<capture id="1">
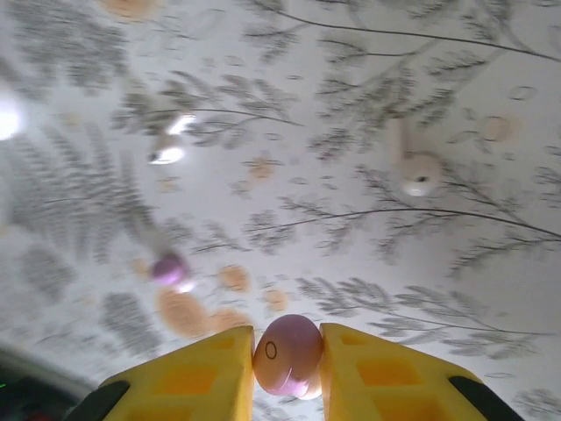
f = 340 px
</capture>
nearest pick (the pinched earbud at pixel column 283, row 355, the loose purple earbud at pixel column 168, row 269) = The pinched earbud
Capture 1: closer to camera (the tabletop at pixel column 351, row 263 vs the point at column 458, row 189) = The point at column 458, row 189
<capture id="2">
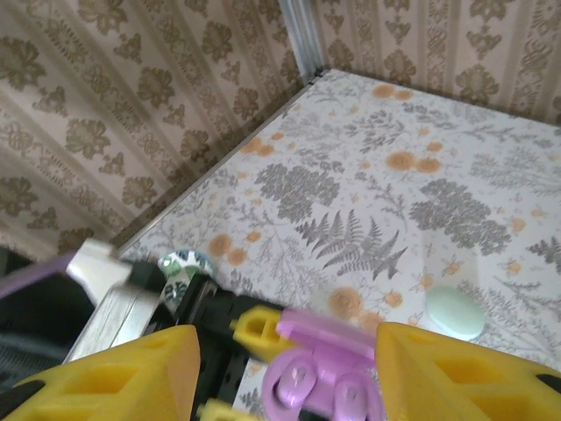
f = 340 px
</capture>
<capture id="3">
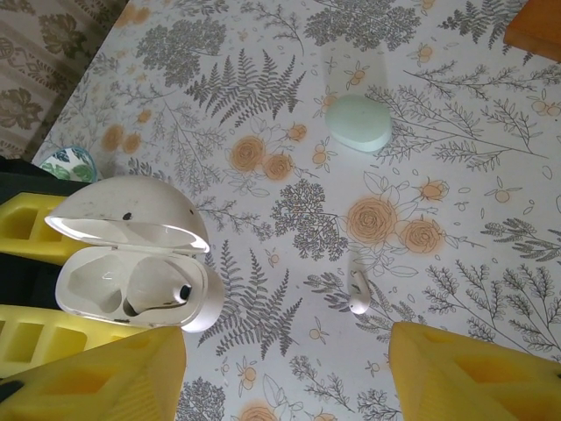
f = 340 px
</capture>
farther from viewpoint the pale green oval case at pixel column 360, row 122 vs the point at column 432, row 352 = The pale green oval case at pixel column 360, row 122
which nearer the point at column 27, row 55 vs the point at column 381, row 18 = The point at column 381, row 18
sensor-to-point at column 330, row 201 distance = 31 cm
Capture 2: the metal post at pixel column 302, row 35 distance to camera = 72 cm
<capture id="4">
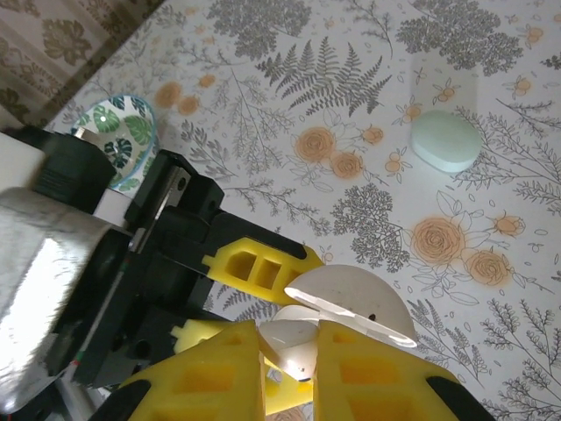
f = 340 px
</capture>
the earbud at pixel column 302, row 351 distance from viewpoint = 8 cm
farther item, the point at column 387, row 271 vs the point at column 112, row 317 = The point at column 387, row 271
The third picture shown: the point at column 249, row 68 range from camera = 39 cm
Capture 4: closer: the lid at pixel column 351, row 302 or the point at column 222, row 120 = The lid at pixel column 351, row 302
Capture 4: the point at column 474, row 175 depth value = 29 cm
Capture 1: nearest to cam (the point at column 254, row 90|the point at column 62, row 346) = The point at column 254, row 90
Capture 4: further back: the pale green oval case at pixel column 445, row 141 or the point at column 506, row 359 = The pale green oval case at pixel column 445, row 141
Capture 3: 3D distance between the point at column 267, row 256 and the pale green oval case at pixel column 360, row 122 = 14 cm
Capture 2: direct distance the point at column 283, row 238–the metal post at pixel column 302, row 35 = 47 cm
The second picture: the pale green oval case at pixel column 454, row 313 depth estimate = 35 cm
